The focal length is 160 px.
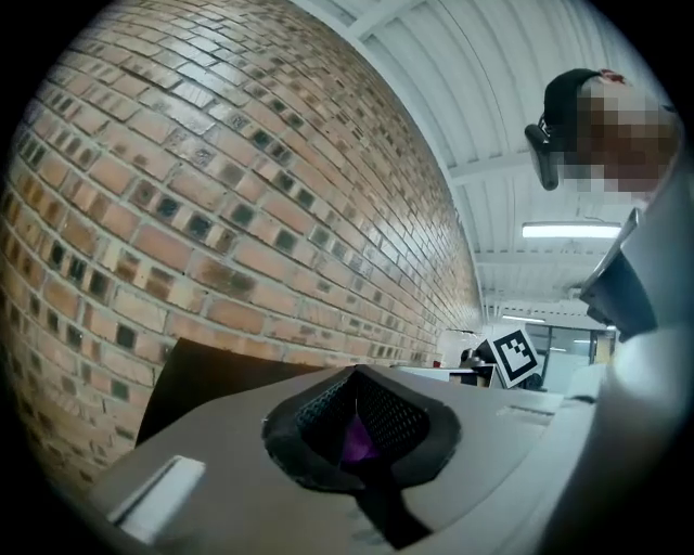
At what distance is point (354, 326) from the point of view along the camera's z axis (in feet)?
1.639

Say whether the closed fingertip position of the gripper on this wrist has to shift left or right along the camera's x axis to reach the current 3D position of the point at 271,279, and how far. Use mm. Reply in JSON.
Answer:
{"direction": "left", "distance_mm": 179}

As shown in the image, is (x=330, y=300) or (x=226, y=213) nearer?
(x=226, y=213)

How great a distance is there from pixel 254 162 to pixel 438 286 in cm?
110.9

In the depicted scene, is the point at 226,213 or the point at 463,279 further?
the point at 463,279

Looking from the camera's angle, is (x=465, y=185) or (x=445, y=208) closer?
(x=445, y=208)

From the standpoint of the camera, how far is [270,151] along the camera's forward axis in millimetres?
299

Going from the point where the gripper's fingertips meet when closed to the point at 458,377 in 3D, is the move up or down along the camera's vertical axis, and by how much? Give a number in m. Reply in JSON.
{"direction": "down", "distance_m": 0.060}

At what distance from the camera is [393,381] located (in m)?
0.081

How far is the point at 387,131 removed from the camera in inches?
23.30

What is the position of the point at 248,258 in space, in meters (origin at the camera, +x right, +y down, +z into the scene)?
(-0.206, -0.041, 0.296)

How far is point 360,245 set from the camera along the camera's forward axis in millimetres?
502

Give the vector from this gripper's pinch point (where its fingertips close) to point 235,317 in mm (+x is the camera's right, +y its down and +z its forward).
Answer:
(-238, 23, 171)

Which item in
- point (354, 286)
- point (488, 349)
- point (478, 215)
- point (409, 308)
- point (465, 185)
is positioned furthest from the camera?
point (478, 215)

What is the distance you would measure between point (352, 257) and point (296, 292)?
0.198m

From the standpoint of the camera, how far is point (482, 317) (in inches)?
139.47

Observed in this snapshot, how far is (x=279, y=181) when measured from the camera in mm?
323

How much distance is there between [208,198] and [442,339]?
1102 mm

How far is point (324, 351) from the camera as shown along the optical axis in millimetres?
429

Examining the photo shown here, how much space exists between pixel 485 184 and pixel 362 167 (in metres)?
1.822

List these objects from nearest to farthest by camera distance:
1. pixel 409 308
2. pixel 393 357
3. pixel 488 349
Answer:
1. pixel 488 349
2. pixel 393 357
3. pixel 409 308

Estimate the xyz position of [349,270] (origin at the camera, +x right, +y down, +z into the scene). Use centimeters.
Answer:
(-0.6, -2.4, 47.8)

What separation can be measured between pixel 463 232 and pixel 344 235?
1.692 metres

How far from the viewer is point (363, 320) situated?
527mm

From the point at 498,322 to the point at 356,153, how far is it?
5.070 m

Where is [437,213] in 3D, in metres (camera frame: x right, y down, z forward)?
(0.566, -0.434, 0.964)

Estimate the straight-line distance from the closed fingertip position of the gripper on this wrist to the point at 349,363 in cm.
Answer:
44.4
